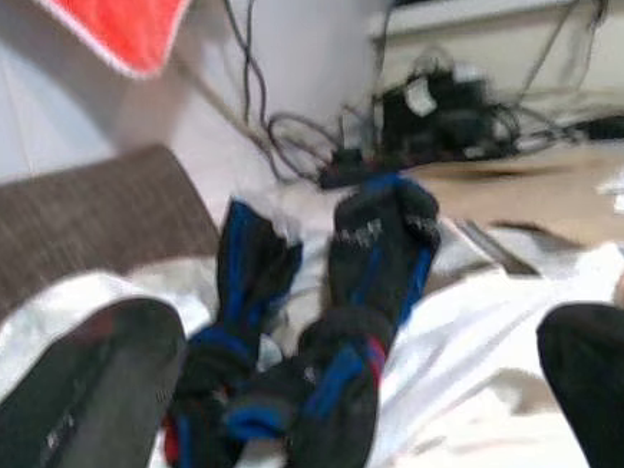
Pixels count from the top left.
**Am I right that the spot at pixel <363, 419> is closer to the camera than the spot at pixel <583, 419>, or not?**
no

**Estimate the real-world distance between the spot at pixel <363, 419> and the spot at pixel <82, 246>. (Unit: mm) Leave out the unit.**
395

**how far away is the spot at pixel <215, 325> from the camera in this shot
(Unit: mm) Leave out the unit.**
317

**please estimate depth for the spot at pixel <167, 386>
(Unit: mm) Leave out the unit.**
95

